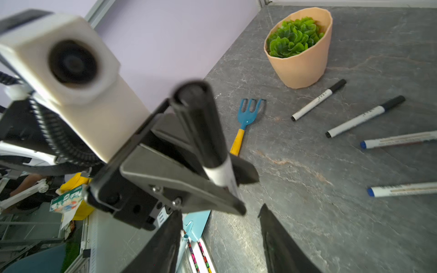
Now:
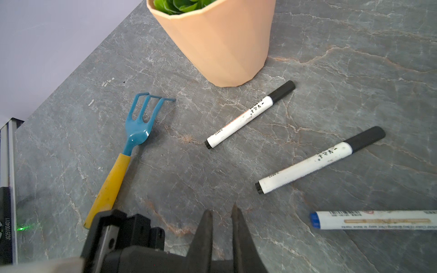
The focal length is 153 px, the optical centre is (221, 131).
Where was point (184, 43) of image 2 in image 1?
[283, 68]
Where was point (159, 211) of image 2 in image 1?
[266, 155]
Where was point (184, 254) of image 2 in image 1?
[285, 172]
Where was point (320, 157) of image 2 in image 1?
[364, 114]
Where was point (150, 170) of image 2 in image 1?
[256, 137]
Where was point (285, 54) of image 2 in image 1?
[338, 64]
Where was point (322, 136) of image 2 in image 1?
[366, 106]
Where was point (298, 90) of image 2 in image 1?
[348, 83]
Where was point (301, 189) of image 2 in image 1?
[354, 133]
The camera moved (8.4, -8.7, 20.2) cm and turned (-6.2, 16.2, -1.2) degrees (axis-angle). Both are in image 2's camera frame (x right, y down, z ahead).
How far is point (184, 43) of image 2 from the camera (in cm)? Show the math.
Match in image 1: (283, 68)
Lens distortion: small, but non-square pixels can throw off triangulation
Depth ≈ 16.0 cm
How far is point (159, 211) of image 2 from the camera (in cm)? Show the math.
Match in image 1: (266, 155)
Lens distortion: small, but non-square pixels can throw off triangulation
Depth ≈ 20.7 cm
